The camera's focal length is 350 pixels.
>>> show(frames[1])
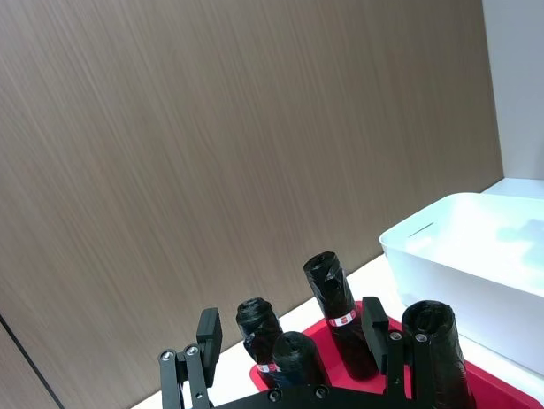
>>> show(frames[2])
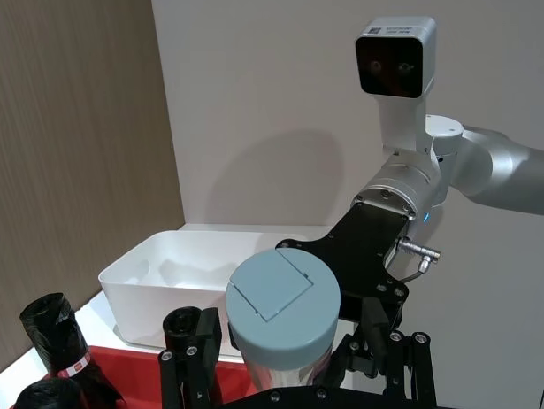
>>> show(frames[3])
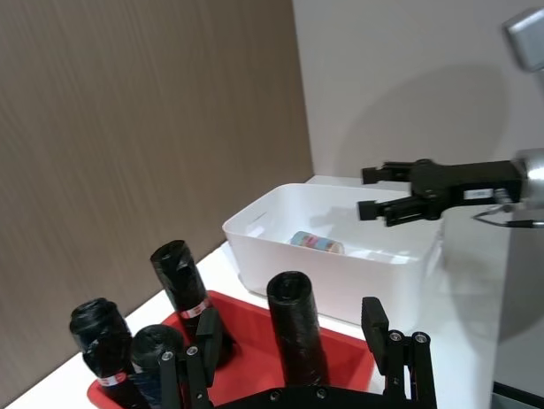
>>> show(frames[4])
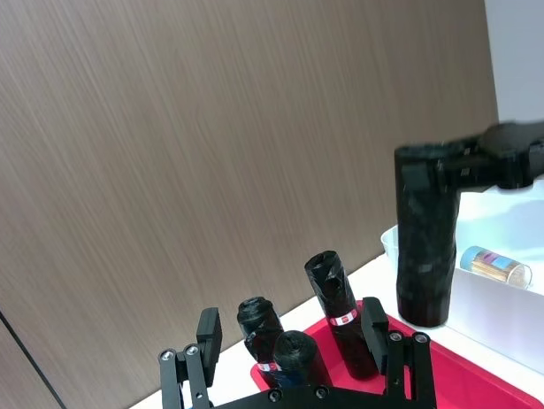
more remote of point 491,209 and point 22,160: point 491,209
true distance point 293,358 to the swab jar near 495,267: 368 mm
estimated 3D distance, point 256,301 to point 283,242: 232 mm
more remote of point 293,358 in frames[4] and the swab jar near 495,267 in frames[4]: the swab jar near 495,267 in frames[4]
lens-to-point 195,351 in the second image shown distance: 150 mm
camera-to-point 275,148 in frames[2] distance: 913 mm
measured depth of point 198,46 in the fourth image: 500 mm
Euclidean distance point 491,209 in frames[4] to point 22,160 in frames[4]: 667 mm
